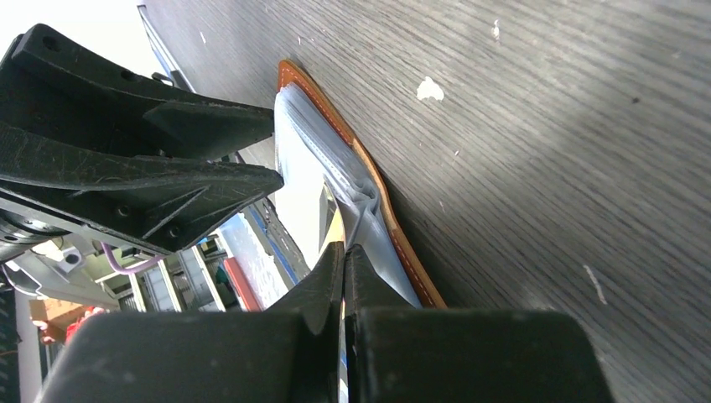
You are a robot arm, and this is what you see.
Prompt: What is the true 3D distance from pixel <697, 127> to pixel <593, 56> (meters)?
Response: 0.020 meters

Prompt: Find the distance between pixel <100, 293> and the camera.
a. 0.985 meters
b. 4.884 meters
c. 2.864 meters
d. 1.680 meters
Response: a

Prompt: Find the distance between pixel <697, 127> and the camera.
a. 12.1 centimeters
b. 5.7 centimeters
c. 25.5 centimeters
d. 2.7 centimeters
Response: b

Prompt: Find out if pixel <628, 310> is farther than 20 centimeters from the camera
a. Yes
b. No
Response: b

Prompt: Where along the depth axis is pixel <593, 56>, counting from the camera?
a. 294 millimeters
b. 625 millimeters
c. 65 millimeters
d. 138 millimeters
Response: c

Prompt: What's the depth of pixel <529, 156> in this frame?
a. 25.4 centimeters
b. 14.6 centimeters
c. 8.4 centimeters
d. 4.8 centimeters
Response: c

